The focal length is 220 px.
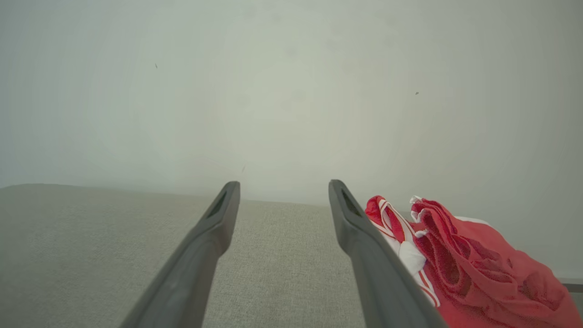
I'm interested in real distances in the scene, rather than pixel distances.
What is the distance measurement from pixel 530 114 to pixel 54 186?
3.509 ft

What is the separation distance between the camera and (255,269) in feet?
0.91

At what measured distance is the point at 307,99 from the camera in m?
0.49

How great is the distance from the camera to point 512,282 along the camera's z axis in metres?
0.18

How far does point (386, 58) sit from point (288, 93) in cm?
20.8

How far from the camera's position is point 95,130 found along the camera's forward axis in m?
0.58

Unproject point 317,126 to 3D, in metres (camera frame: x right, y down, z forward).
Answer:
(0.061, -0.123, 0.507)

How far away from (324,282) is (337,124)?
34.7 centimetres

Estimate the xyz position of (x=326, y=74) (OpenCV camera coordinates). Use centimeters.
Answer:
(7.6, -22.0, 46.3)

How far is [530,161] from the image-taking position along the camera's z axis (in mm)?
472

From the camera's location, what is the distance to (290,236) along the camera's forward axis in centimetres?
33.9

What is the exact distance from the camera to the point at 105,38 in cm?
48.8

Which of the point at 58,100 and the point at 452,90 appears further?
the point at 58,100

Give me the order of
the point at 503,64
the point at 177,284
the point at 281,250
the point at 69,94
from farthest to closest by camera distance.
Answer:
the point at 69,94
the point at 503,64
the point at 281,250
the point at 177,284

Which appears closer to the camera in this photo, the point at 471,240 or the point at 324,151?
the point at 471,240

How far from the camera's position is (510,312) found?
8.01 inches

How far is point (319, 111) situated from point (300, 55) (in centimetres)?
11.8

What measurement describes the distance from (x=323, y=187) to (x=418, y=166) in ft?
0.74

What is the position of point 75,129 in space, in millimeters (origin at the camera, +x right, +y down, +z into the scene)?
(-586, -139, 588)

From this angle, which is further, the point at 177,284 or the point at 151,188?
the point at 151,188

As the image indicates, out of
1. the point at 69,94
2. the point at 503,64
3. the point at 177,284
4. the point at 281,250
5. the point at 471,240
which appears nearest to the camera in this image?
the point at 177,284

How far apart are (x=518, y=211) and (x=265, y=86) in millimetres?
678

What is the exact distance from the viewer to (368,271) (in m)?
0.07
